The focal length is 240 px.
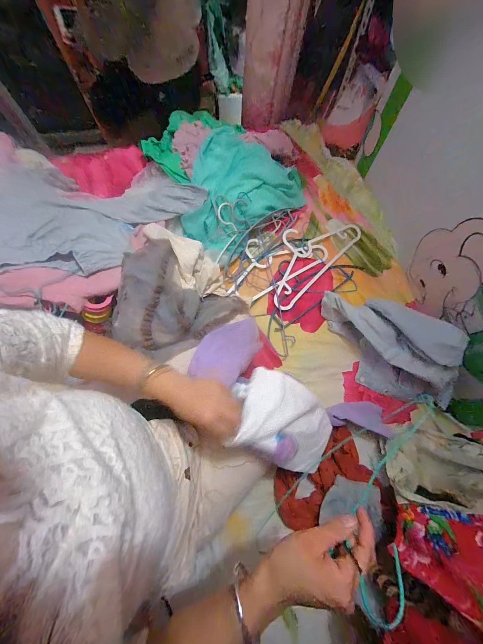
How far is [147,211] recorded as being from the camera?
2.158 feet

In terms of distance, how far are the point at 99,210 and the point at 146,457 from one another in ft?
2.011

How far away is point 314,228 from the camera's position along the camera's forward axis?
0.766 meters

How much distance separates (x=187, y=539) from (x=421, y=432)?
0.553 metres

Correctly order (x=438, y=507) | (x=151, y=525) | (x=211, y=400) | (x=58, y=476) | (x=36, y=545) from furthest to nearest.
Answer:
1. (x=438, y=507)
2. (x=211, y=400)
3. (x=151, y=525)
4. (x=58, y=476)
5. (x=36, y=545)

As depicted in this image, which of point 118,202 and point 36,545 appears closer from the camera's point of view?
point 36,545

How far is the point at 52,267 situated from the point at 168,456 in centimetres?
44.2

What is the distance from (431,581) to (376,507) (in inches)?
6.43

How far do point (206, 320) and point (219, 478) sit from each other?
0.323 metres

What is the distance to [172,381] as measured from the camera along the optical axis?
37.0cm

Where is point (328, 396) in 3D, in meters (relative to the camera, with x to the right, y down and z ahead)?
(0.230, 0.196, 0.621)

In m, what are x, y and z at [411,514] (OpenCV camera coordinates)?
(0.316, 0.358, 0.437)

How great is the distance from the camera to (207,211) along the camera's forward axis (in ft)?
2.149

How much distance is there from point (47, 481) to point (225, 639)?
261 mm

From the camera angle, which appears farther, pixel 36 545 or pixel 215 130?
pixel 215 130

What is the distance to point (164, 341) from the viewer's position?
51.8 centimetres

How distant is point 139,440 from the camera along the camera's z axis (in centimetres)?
29.6

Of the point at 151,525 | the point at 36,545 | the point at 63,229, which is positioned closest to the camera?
the point at 36,545

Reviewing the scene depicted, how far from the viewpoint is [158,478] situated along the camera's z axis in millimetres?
291

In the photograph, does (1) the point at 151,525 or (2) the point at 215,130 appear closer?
(1) the point at 151,525

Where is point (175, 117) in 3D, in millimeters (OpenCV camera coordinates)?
(-229, -708, 816)

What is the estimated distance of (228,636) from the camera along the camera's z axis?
25.5 centimetres

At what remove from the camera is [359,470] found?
0.555 m
